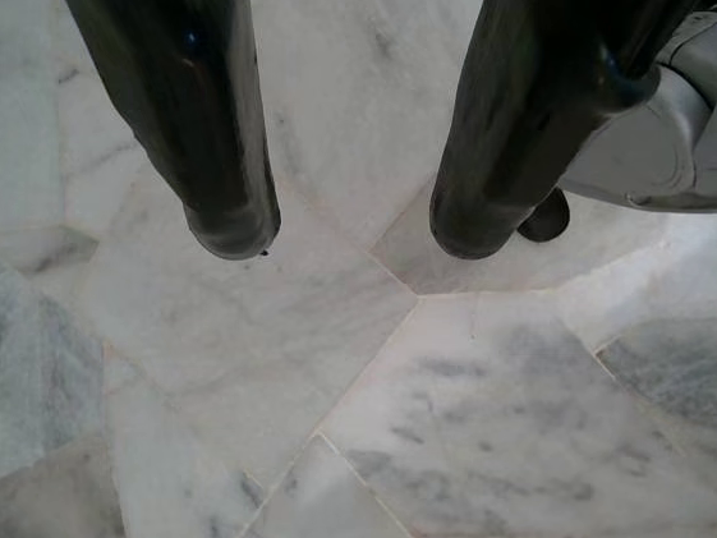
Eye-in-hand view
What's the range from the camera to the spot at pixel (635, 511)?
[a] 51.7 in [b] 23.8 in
[b] 23.8 in

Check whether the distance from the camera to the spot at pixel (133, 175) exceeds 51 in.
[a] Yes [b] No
[b] No

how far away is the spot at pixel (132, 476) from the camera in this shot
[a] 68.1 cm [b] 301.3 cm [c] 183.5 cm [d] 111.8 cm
[a] 68.1 cm

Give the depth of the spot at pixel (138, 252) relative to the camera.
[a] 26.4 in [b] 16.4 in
[a] 26.4 in

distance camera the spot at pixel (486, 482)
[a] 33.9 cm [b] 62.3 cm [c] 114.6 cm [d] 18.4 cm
[b] 62.3 cm

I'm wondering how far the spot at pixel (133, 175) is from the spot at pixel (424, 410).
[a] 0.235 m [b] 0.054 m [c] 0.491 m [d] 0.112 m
[c] 0.491 m

